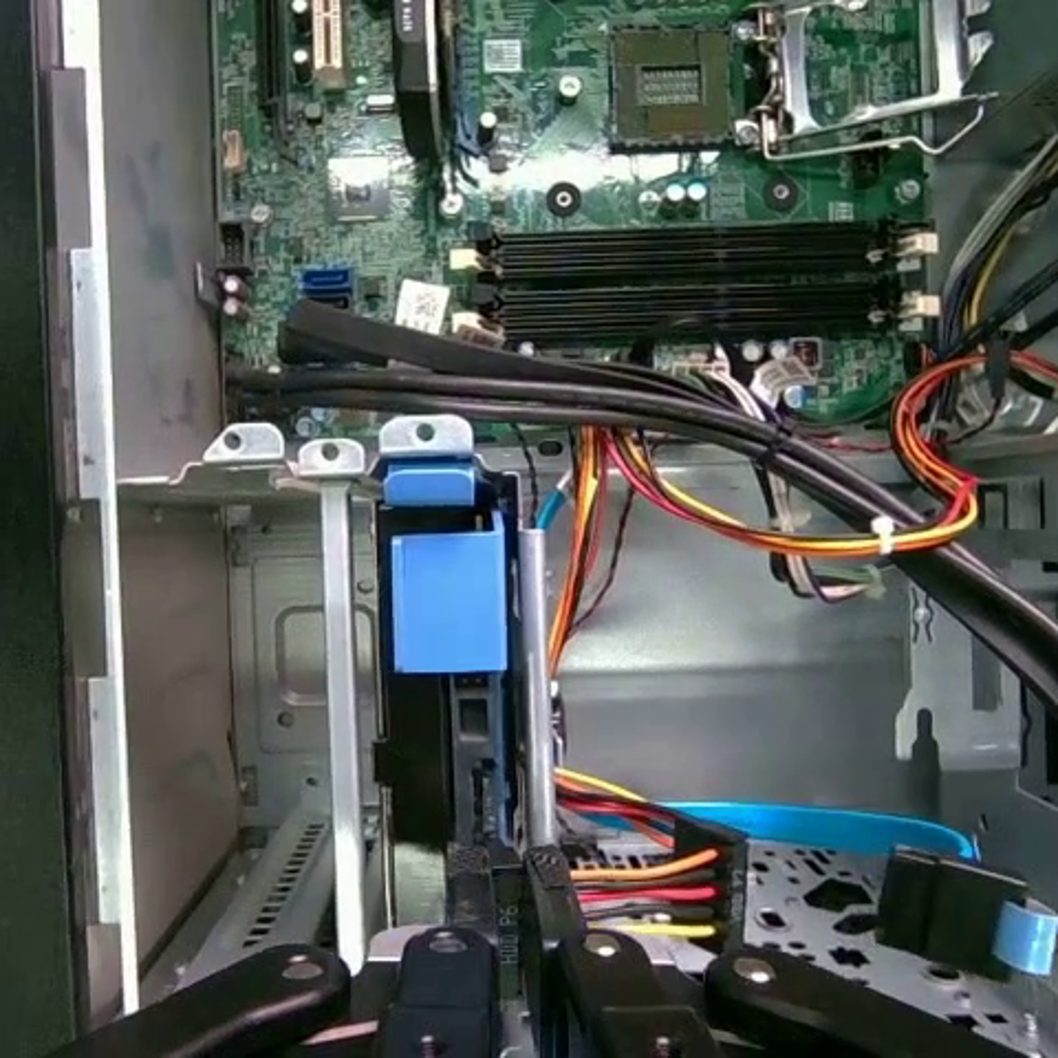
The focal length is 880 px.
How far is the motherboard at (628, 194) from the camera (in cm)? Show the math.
Actual size: about 23.8 cm
Edge pixels: (220, 157), (920, 222)
Size in the image = sqrt((920 - 220)^2 + (222 - 157)^2) = 703 px
Depth = focal length * actual size / size in the image = 880 * 23.8 / 703 = 29.8 cm
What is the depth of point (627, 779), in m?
0.319
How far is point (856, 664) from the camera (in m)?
0.318
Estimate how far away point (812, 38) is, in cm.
29.7
